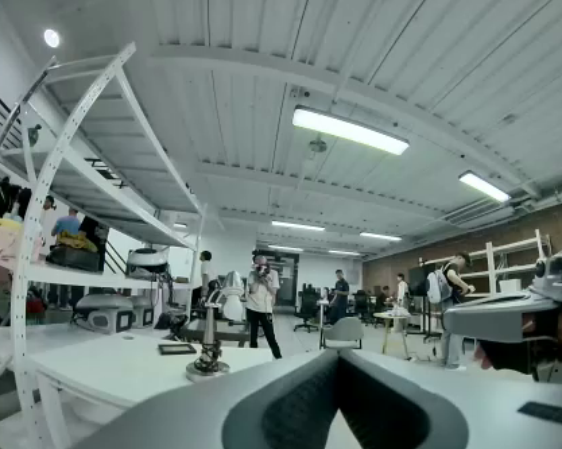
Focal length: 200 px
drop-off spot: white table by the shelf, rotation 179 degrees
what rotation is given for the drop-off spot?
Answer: 179 degrees
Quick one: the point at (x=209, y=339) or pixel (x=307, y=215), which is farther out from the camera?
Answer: Pixel (x=307, y=215).
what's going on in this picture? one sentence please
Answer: a wide, fisheye-style view of a busy workshop or lab with people standing and sitting around, white tables, metal shelves with equipment, and the dark jaws of a gripper at the bottom.
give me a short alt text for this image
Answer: people in a bright workshop with white shelves and tables, seen from a gripper's camera.
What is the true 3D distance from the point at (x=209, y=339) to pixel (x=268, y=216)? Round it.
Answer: 4.5 meters.
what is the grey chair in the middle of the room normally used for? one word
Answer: sitting
